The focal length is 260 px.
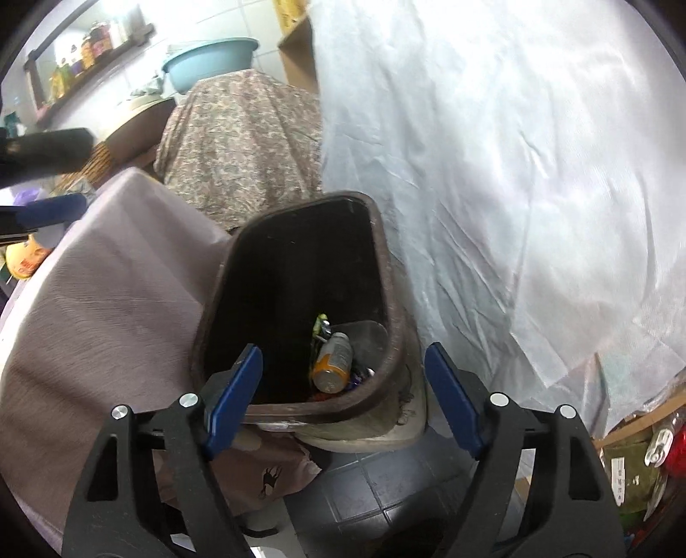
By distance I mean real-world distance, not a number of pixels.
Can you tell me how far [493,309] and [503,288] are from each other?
1.40 inches

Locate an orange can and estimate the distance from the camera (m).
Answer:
[332,365], 0.403 m

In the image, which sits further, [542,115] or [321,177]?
[321,177]

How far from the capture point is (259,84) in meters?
0.585

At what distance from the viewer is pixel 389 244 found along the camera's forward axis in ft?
1.464

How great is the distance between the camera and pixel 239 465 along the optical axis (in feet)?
1.023

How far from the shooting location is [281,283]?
44.1 centimetres

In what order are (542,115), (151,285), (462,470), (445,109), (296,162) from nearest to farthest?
(542,115) < (445,109) < (151,285) < (462,470) < (296,162)

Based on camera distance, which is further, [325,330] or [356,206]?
[325,330]

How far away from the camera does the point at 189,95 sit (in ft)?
1.722

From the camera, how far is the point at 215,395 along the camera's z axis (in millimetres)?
75

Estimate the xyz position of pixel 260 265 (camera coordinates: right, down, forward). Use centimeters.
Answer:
(-12.9, -1.8, 39.6)

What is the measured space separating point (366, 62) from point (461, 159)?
25.9cm

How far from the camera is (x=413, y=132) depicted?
24.7 centimetres

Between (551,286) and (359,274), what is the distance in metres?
0.346

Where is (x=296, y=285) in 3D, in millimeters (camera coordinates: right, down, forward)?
(-85, 15, 465)

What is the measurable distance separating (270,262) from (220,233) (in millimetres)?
102

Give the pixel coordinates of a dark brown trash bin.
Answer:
(384, 266)

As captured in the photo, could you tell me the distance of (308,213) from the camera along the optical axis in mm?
380
